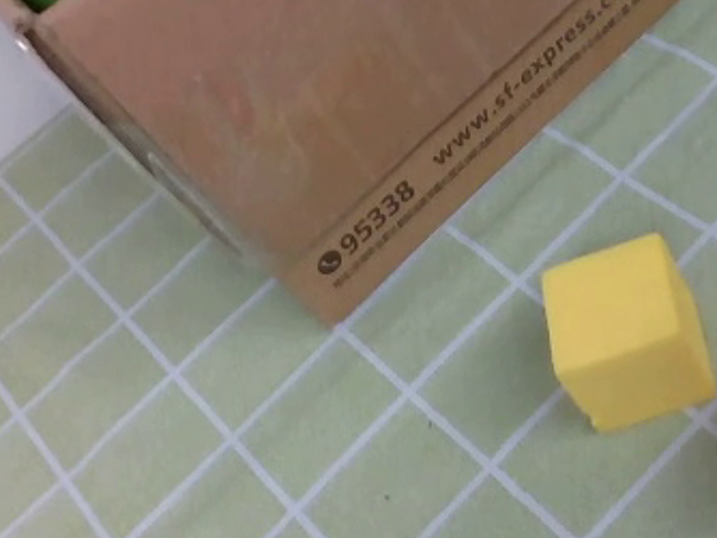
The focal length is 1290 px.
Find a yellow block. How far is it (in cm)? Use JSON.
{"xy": [627, 348], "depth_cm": 33.4}
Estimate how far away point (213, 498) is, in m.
0.399
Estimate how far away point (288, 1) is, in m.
0.343
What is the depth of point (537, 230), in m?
0.415
